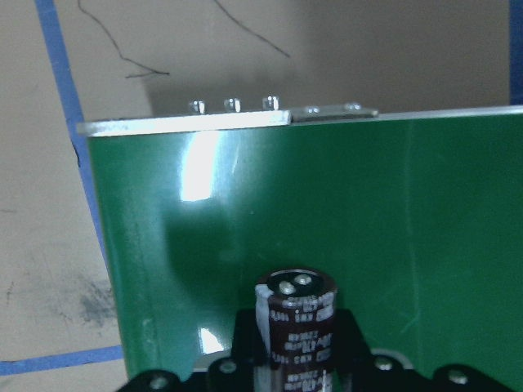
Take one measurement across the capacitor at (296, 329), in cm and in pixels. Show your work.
True span ≈ 2.8 cm
Endpoints: (258, 329), (333, 329)
Span in pixels = 333 - 258 = 75 px
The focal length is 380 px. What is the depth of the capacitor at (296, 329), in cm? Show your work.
Depth = focal length * true span / span in pixels = 380 * 2.8 / 75 = 14.2 cm
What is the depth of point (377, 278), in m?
0.158
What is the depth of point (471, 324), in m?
0.163
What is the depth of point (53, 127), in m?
0.210
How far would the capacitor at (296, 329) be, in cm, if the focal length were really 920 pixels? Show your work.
Depth = focal length * true span / span in pixels = 920 * 2.8 / 75 = 34.3 cm
